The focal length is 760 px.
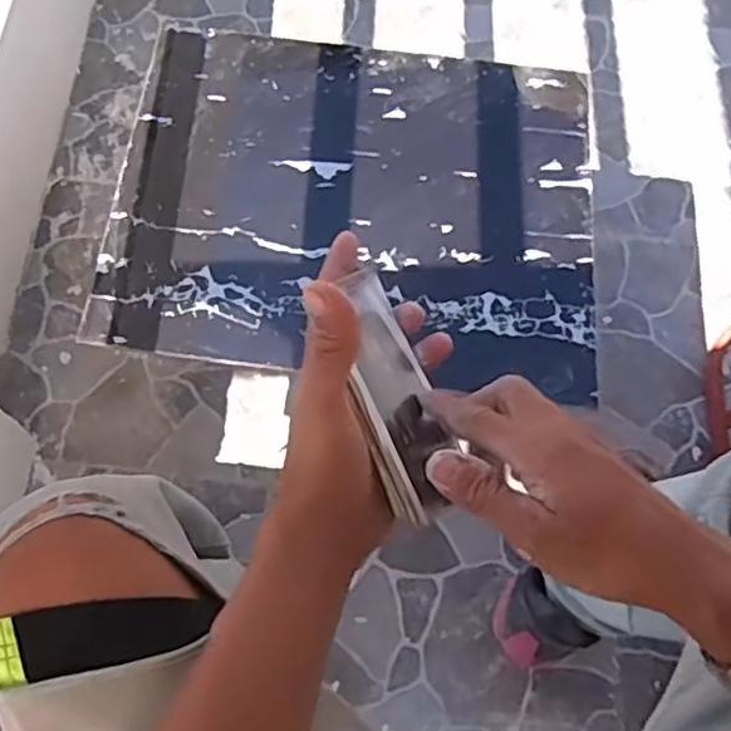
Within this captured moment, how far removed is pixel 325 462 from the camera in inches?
14.31

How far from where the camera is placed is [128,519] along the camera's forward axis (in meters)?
0.422

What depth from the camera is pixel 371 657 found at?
85.7cm

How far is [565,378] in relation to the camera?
2.586ft

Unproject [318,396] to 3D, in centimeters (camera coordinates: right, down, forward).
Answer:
(-2.2, 1.4, 35.8)

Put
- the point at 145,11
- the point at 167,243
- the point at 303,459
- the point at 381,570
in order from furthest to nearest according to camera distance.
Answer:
the point at 145,11 > the point at 381,570 > the point at 167,243 > the point at 303,459

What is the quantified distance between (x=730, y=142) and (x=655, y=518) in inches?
36.88

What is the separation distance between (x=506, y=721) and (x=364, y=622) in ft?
0.585

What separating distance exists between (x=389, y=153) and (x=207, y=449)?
1.336 ft

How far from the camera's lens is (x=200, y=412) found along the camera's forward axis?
0.926m

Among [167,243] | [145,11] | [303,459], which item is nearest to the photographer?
[303,459]

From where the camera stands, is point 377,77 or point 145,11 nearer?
point 377,77

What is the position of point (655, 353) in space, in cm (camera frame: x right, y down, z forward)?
(36.7, -1.7, 100.0)

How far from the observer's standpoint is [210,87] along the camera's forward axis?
86.6cm

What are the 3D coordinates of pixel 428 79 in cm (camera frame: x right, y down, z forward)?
(7.5, -34.0, 89.5)

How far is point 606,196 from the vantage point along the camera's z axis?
3.534ft

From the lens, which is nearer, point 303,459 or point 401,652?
point 303,459

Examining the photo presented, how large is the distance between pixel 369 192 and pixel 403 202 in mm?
39

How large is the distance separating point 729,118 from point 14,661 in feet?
3.770

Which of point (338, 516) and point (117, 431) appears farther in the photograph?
point (117, 431)

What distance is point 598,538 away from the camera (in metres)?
0.364

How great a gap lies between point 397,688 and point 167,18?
0.976 meters

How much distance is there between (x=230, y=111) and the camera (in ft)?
2.826
